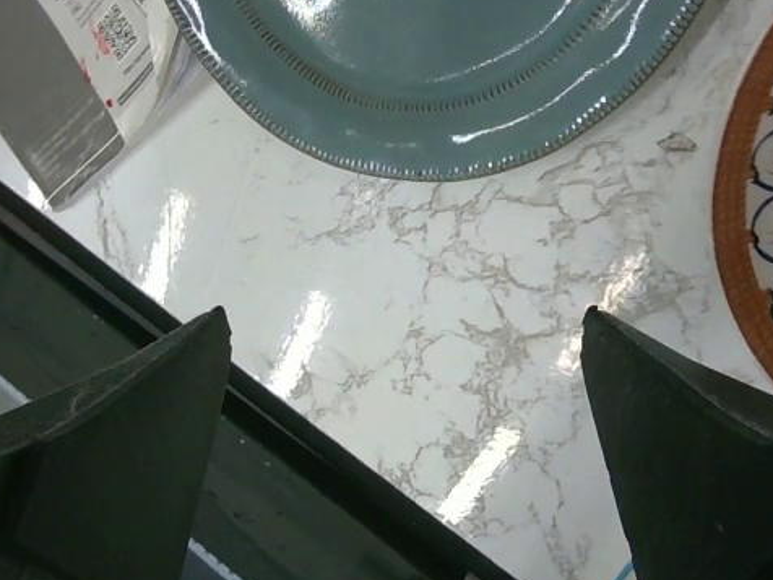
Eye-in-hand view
What's the approach-axis offset to the grey-green plate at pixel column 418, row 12 from the fingertips? Give it in cm. Leave out the unit.
15

Does the ray from the fingers go within 1.9 cm of the grey-green plate? Write 1 for yes and 0 for no.
1

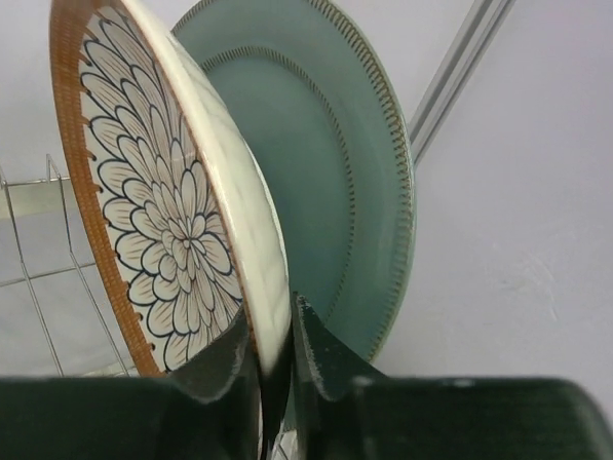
What's the approach-axis offset to the grey-green plate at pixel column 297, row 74 from the fingertips? Give it in cm. Leave out the unit.
8

Does the ray from the fingers go within 3 cm of the grey-green plate? Write 1 for yes and 0 for no.
0

